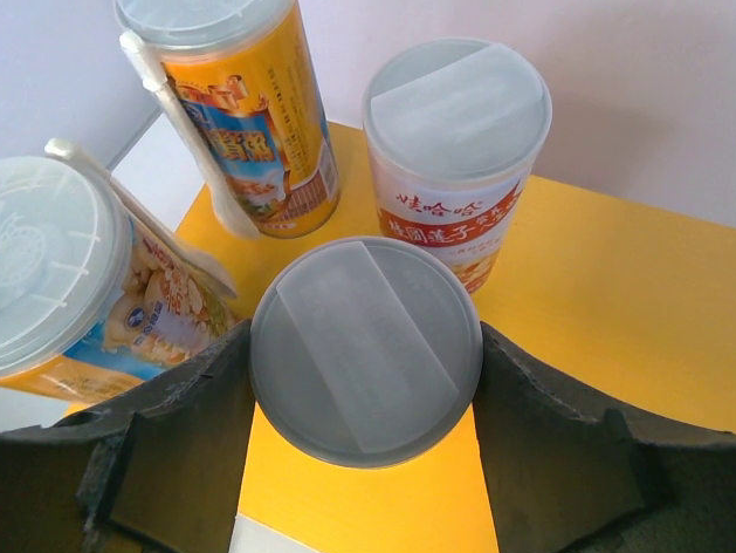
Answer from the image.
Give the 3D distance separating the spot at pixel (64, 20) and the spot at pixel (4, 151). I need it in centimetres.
21.1

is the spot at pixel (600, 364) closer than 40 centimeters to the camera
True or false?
true

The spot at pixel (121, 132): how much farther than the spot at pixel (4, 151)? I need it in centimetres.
16.1

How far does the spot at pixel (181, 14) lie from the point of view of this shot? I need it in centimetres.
15.5

